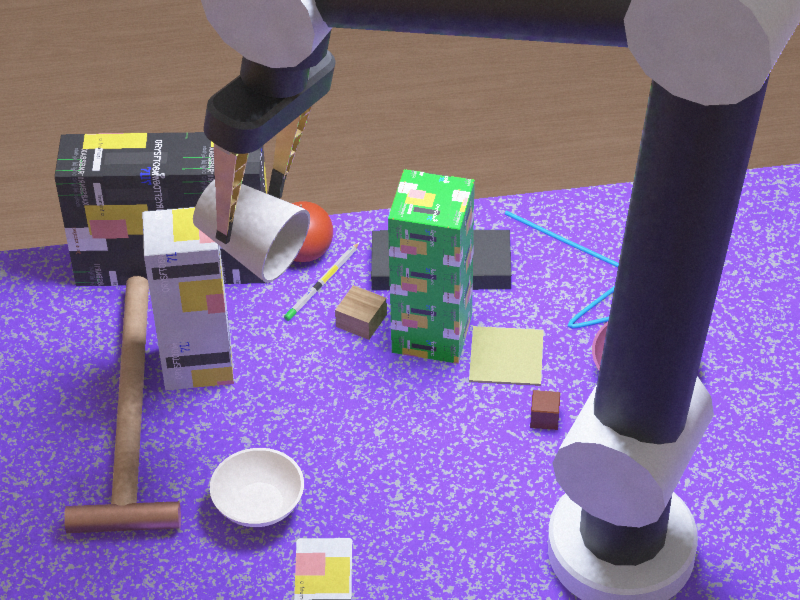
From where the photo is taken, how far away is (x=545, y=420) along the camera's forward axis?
202.5 cm

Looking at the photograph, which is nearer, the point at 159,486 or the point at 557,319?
the point at 159,486

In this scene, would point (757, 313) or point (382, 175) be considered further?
point (382, 175)

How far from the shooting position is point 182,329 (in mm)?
2010

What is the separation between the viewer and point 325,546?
6.372 feet

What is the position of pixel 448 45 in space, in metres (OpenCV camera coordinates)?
(0.084, -0.442, 3.483)

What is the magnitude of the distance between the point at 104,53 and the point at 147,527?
1.689 m

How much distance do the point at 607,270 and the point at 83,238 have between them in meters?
0.565

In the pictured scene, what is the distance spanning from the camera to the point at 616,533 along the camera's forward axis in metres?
1.845

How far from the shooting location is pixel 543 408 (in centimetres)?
201.8

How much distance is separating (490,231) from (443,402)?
0.750 feet

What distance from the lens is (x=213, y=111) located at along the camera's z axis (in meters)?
1.695

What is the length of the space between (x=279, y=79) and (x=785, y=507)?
2.207 ft

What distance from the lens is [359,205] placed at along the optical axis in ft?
10.575

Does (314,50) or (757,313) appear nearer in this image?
(314,50)

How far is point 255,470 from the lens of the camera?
1991 millimetres

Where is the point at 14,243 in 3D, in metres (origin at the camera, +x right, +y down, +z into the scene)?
(-0.611, -0.089, 3.178)
